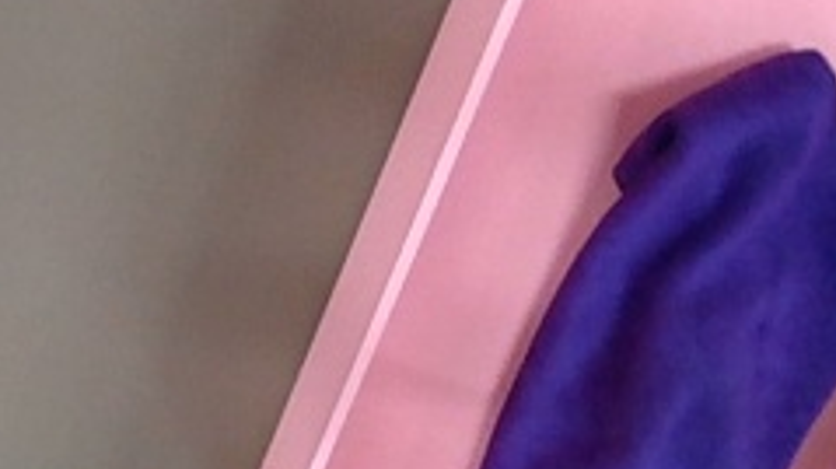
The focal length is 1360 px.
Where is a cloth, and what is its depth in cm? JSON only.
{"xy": [722, 299], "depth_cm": 47.4}
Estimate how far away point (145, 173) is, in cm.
47.8
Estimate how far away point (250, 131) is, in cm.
47.2
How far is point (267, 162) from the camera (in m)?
0.48
